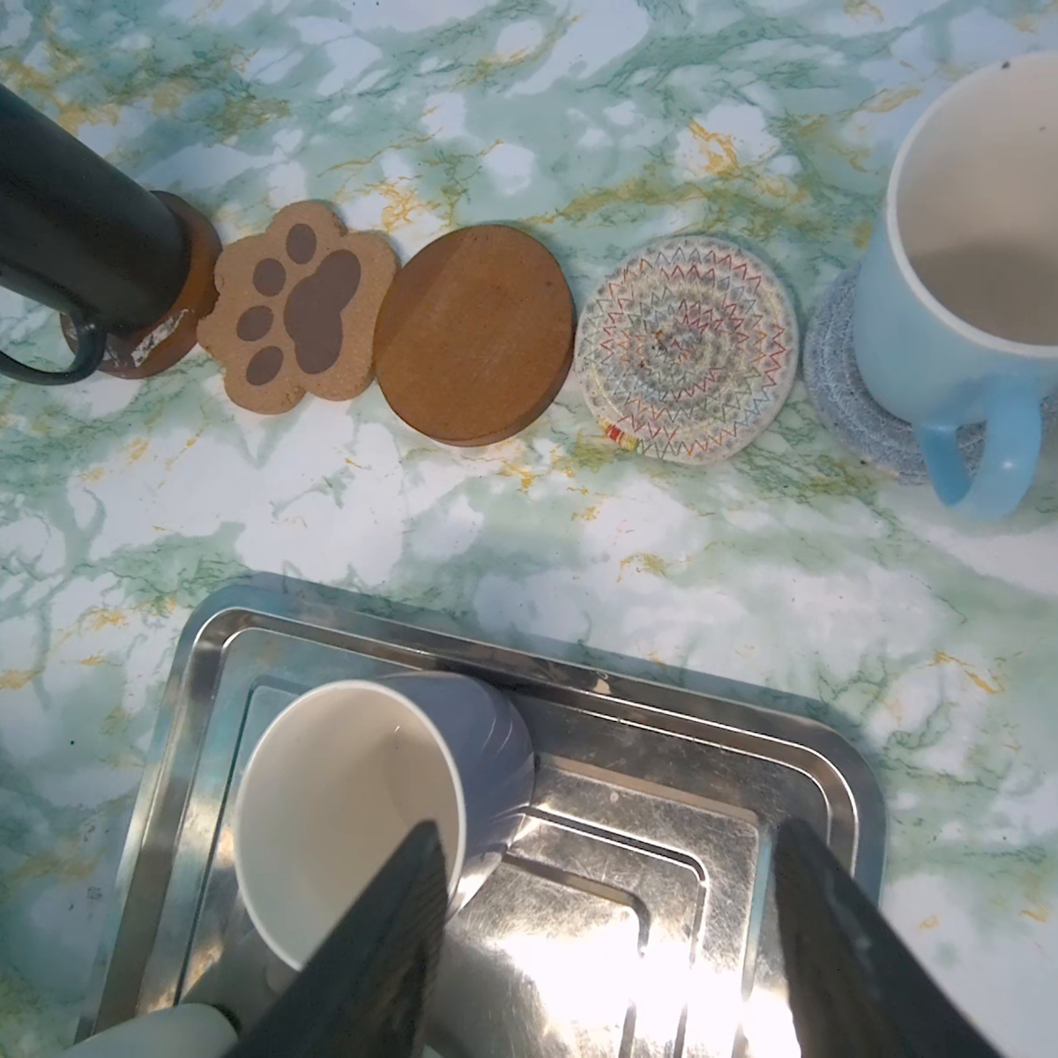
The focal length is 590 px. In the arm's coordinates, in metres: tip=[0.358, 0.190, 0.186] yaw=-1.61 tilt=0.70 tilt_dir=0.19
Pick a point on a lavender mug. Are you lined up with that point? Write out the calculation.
Lavender mug: at (492, 750)
Going straight down, the gripper lands at: (665, 729)
Error right in the picture ≈ -0.062 m
Error up in the picture ≈ -0.004 m
Picture right, in the arm's axes = (cos(yaw), sin(yaw)) = (cos(-1.61), sin(-1.61)) = (-0.039, -0.999)
Picture up, in the arm's axes = (-sin(yaw), cos(yaw)) = (0.999, -0.039)
Move = error right × picture right + error up × picture up = -0.062 × (-0.039, -0.999) + (-0.004) × (0.999, -0.039) = (-0.002, 0.062) m
New position = tip + move = (0.358, 0.190) + (-0.002, 0.062) = (0.356, 0.252) m
Distance to move = √((-0.002)² + 0.062²) = 0.062 m
Lined up (within 0.02 m)? 0.062 ≥ 0.02, so no
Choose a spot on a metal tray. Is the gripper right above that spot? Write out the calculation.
Metal tray: at (674, 761)
Going straight down, the gripper lands at: (665, 729)
Error right in the picture ≈ 0.004 m
Error up in the picture ≈ -0.013 m
Picture right, in the arm's axes = (cos(yaw), sin(yaw)) = (cos(-1.61), sin(-1.61)) = (-0.039, -0.999)
Picture up, in the arm's axes = (-sin(yaw), cos(yaw)) = (0.999, -0.039)
Move = error right × picture right + error up × picture up = 0.004 × (-0.039, -0.999) + (-0.013) × (0.999, -0.039) = (-0.013, -0.003) m
New position = tip + move = (0.358, 0.190) + (-0.013, -0.003) = (0.345, 0.187) m
Distance to move = √((-0.013)² + (-0.003)²) = 0.013 m
Lined up (within 0.02 m)? 0.013 < 0.02, so yes
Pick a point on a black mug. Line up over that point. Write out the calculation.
Black mug: at (15, 192)
Going straight down, the gripper lands at: (665, 729)
Error right in the picture ≈ -0.283 m
Error up in the picture ≈ 0.217 m
Picture right, in the arm's axes = (cos(yaw), sin(yaw)) = (cos(-1.61), sin(-1.61)) = (-0.039, -0.999)
Picture up, in the arm's axes = (-sin(yaw), cos(yaw)) = (0.999, -0.039)
Move = error right × picture right + error up × picture up = -0.283 × (-0.039, -0.999) + 0.217 × (0.999, -0.039) = (0.228, 0.274) m
New position = tip + move = (0.358, 0.190) + (0.228, 0.274) = (0.586, 0.464) m
Distance to move = √(0.228² + 0.274²) = 0.356 m
Lined up before moving (within 0.02 m)? 0.356 ≥ 0.02, so no
